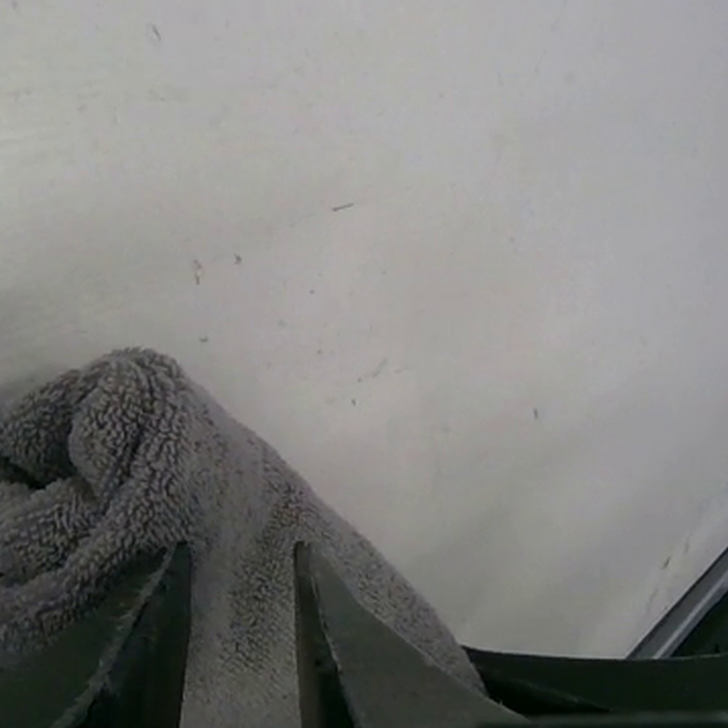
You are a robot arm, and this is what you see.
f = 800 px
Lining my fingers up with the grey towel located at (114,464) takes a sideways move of 1 inch to the left.
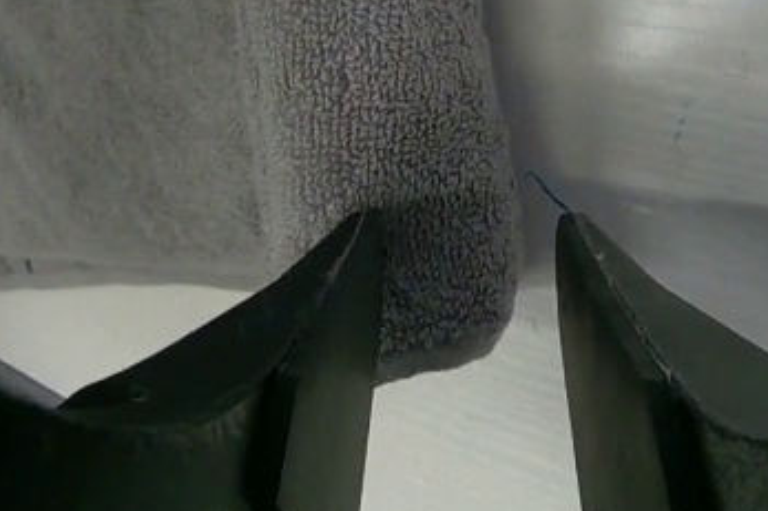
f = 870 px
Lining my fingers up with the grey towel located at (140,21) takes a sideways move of 3 inches to the left.
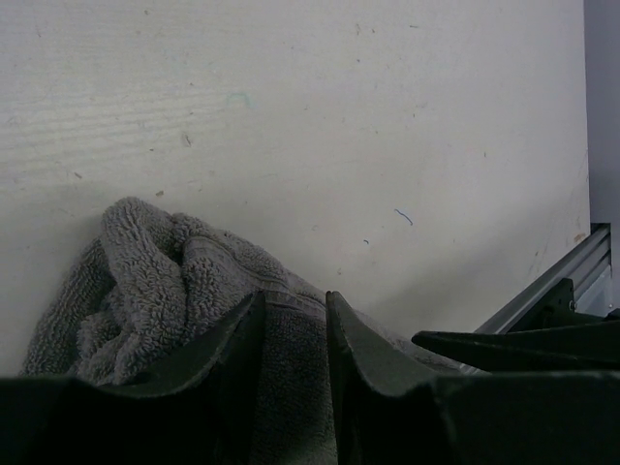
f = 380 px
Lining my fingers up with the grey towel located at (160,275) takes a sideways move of 2 inches to the left.
